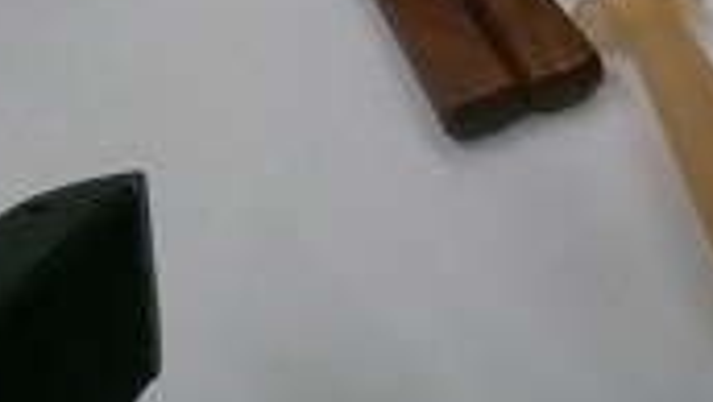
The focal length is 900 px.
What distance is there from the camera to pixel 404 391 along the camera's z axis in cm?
14.5

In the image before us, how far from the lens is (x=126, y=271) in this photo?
0.285 ft

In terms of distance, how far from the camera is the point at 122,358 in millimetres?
87

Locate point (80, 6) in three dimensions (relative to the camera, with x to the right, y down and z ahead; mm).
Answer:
(-64, -47, 221)

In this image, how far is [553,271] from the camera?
0.152 m

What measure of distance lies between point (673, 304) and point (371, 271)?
0.052m

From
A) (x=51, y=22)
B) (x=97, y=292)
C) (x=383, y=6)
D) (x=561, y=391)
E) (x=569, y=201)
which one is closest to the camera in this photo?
(x=97, y=292)

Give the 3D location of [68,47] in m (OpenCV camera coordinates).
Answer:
(-0.064, -0.035, 0.213)

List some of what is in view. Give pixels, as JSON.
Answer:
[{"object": "clear orange spoon", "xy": [702, 97]}]

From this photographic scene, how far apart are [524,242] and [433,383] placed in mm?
30

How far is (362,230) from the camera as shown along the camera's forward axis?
0.165 m

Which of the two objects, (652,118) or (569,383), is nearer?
(569,383)

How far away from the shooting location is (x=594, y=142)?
0.166 m

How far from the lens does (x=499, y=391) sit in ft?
0.463

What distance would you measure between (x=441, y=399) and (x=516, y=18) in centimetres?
7.7

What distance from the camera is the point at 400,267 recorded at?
15.9 cm

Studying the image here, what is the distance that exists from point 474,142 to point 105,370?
102mm

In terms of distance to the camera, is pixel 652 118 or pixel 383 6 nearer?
pixel 652 118
